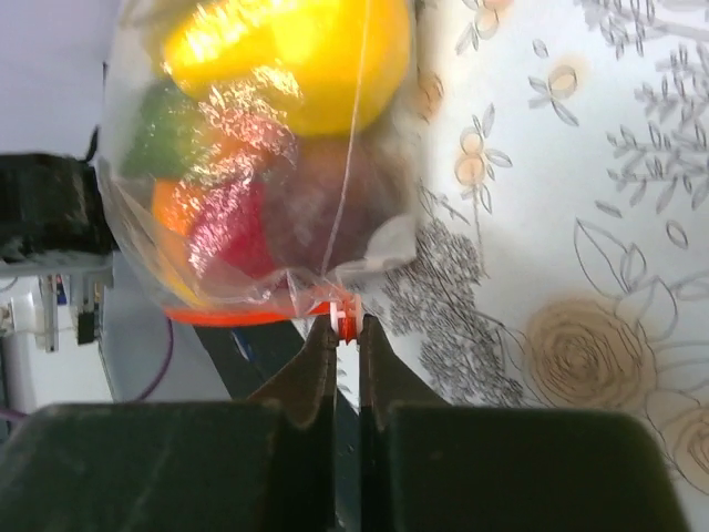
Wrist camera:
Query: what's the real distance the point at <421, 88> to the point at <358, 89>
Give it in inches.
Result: 1.6 inches
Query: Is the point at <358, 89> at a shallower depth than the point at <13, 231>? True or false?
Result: true
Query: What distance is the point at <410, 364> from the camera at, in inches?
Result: 7.8 inches
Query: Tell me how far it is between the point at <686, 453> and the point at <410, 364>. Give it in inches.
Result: 4.1 inches
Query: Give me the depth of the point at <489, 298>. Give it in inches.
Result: 6.5 inches
